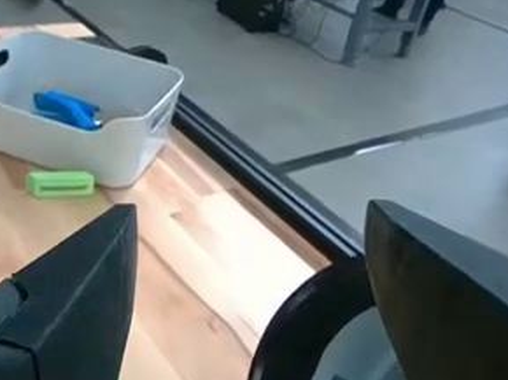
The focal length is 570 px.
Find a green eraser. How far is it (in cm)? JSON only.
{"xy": [49, 184], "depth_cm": 50.6}
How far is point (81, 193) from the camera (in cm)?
52.0
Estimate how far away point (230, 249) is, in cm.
49.3
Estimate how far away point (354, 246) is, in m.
0.501
